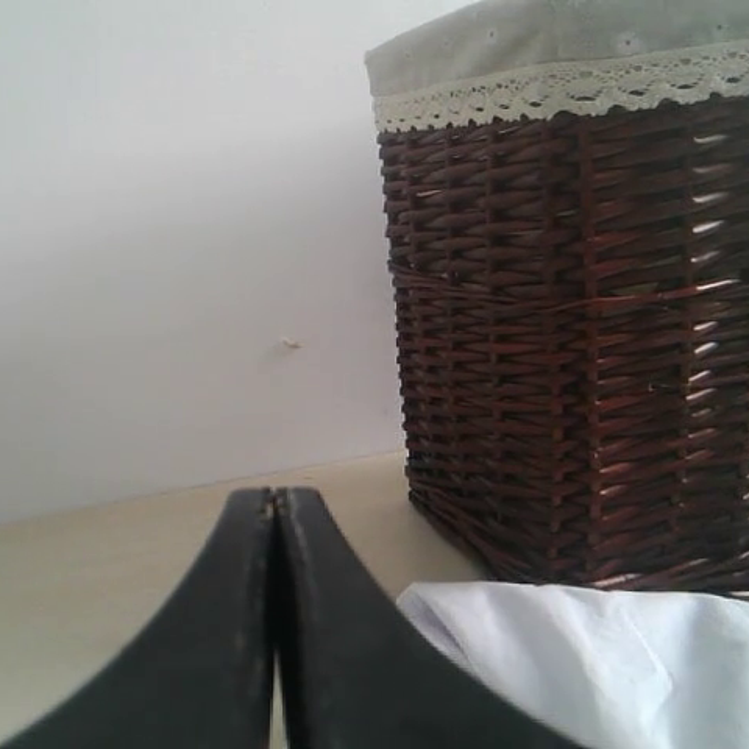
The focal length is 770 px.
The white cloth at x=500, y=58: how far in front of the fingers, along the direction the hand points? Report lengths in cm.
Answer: About 34.9 centimetres.
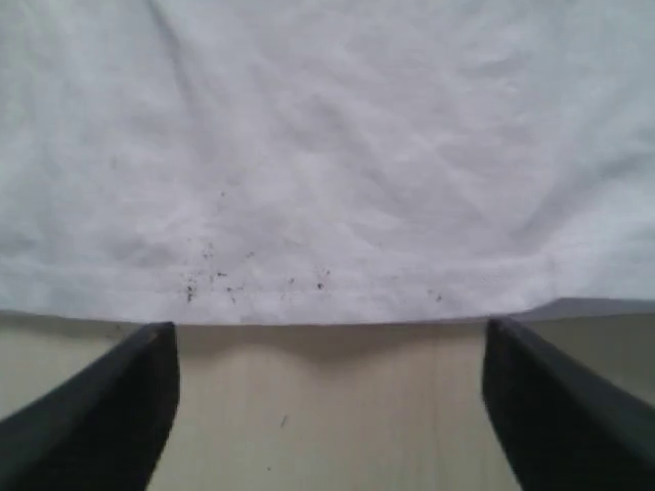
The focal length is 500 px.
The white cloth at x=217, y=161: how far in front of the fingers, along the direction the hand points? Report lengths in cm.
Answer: About 8.9 centimetres.
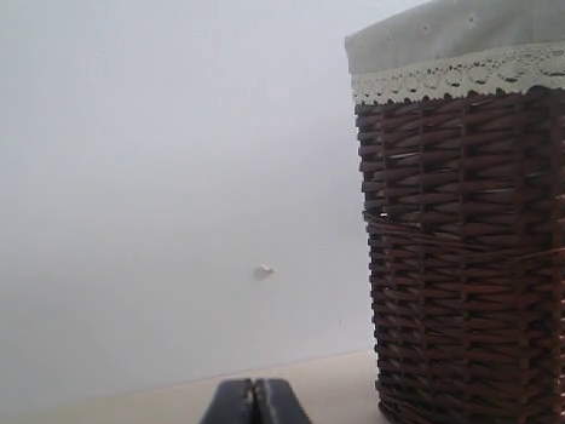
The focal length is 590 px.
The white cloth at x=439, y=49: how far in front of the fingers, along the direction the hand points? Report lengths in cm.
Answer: About 33.9 centimetres.
